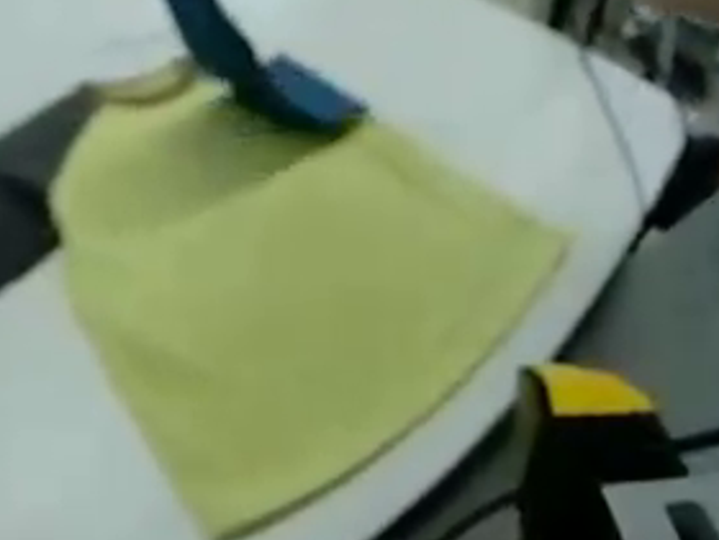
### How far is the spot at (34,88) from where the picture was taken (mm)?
Roughly 467 millimeters from the viewpoint.

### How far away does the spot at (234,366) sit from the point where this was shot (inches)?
Close to 12.4 inches.

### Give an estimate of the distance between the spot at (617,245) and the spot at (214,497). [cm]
roughly 41.3 centimeters

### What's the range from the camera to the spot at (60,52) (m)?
I'd estimate 0.530 meters.

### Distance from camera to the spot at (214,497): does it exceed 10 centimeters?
yes

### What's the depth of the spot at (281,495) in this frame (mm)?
Around 268 millimeters.

